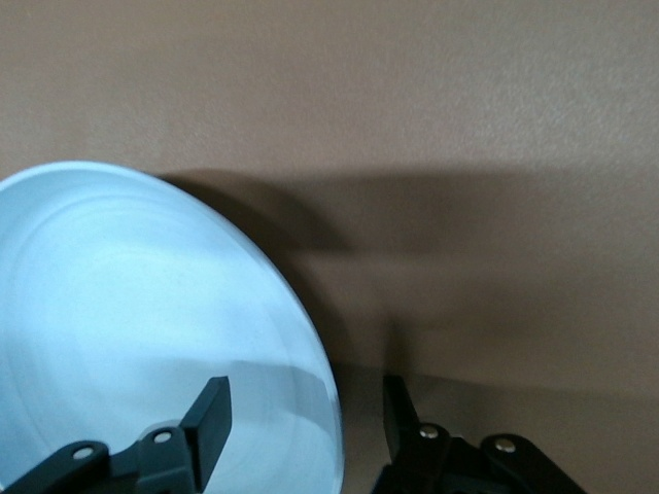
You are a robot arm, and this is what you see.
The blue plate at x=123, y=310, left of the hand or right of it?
Left.
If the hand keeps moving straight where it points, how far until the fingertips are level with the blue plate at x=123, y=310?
3.0 centimetres.
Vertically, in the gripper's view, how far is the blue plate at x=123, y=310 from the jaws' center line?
2.7 centimetres up.
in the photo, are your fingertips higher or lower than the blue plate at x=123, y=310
Lower.
